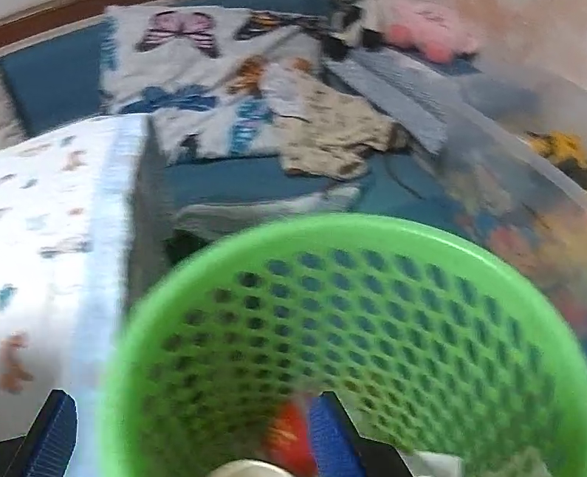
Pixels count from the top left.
1. How far does point (139, 204) sit from the green basket @ (351, 323)?
Options: 25 mm | 52 mm | 107 mm | 221 mm
221 mm
2. How far does point (81, 75) sit from point (311, 254)?
Options: 1104 mm | 511 mm
1104 mm
3. How far does point (74, 36) sit from point (463, 94)?
Options: 667 mm | 1014 mm
1014 mm
